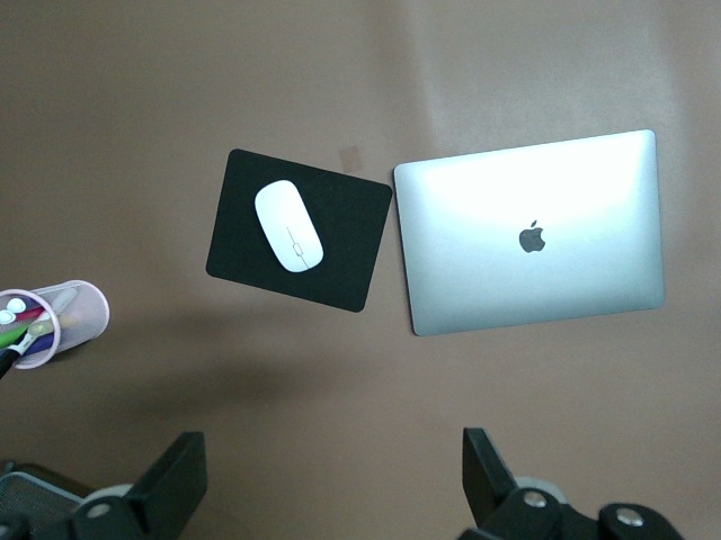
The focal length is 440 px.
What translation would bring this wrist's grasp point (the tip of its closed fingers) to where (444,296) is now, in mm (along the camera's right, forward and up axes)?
(108, 369, 36)

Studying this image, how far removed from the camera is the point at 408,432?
1.847ft

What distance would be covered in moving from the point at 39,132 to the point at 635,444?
848 mm

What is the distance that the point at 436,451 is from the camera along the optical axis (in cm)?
56.4

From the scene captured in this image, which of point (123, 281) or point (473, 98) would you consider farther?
point (123, 281)

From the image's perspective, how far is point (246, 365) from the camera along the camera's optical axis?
1.852 feet

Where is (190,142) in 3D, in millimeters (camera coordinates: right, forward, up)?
(-212, 533, 163)

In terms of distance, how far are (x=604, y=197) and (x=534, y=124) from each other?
11.9 cm

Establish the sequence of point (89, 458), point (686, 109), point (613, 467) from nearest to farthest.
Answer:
1. point (686, 109)
2. point (613, 467)
3. point (89, 458)

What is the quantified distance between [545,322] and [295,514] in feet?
1.366

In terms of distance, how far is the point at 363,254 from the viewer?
1.766 ft

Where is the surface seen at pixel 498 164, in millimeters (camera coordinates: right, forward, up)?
(158, 511, 129)

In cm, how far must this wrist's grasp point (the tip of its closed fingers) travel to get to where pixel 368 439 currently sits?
43.1

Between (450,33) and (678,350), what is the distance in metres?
0.471

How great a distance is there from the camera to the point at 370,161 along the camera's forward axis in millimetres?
524

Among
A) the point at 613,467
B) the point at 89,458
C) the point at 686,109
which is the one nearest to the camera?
the point at 686,109

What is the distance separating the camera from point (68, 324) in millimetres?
492

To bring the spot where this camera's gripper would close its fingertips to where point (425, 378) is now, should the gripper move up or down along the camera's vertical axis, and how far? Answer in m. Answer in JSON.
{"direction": "down", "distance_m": 0.069}

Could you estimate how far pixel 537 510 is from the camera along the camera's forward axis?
0.100 m

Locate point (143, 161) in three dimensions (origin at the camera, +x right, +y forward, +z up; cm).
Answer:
(-27.4, 53.9, 14.1)

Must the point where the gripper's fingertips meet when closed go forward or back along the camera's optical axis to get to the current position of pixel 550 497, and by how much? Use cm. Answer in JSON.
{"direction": "back", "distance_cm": 6.2}

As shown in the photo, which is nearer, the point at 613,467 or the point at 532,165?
the point at 532,165

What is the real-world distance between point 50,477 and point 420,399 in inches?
20.51

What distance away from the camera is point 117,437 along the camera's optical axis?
0.587 metres

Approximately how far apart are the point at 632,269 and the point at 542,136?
191 mm

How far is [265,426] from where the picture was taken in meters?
0.573

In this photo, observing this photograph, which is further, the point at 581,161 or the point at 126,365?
the point at 126,365
